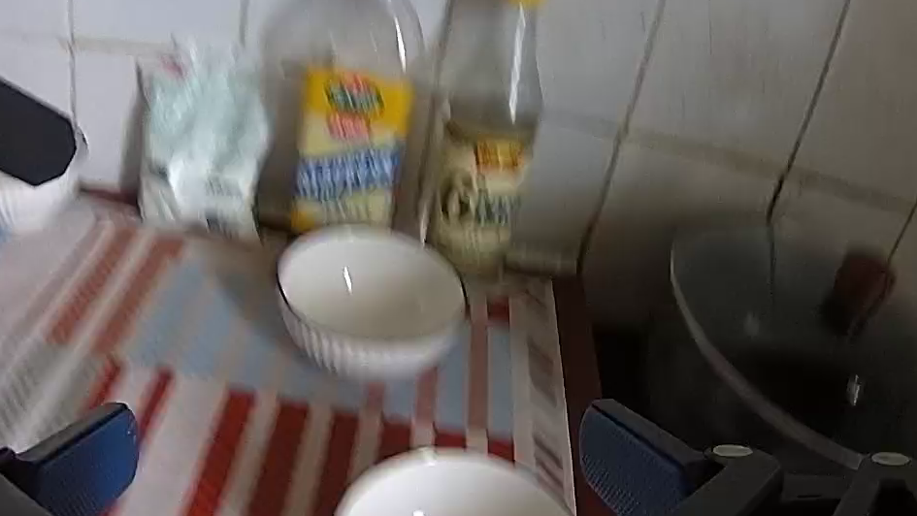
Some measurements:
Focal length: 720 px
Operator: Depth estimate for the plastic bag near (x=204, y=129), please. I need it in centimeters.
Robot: Approx. 54.9 cm.
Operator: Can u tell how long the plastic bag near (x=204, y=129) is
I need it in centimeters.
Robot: Approx. 14.3 cm.
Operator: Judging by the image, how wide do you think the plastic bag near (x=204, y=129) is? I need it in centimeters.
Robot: Approx. 10.0 cm.
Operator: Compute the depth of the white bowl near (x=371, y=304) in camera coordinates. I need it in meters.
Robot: Approx. 0.494 m.
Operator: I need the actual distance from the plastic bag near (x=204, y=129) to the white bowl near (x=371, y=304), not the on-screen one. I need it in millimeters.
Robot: Approx. 191 mm.
